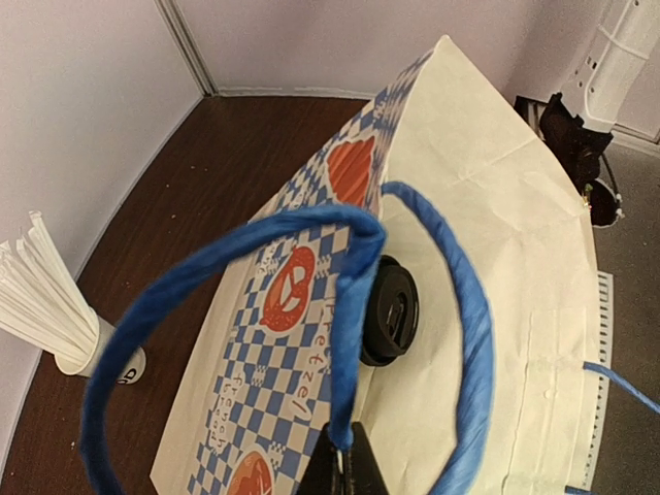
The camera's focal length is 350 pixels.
what's the real distance the spot at pixel (80, 278) to the spot at pixel (118, 128)
(Unit: centimeters) Round it. 31 cm
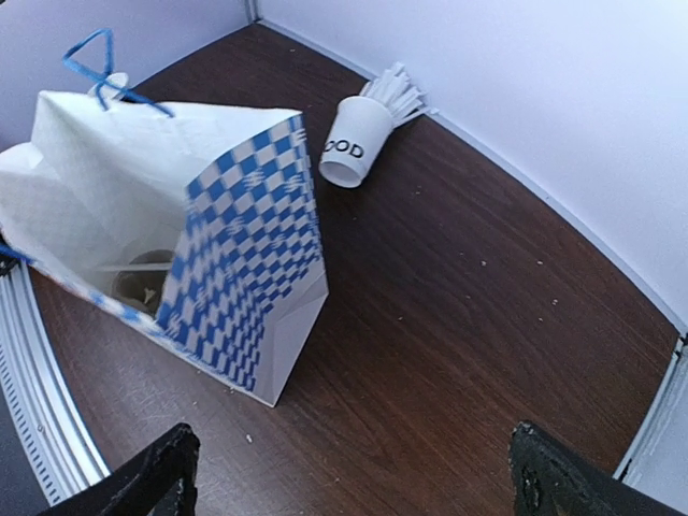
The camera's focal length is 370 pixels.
what's the real distance the spot at pixel (446, 113) to the spot at pixel (165, 187)
(Unit: centimeters) Round it. 48 cm
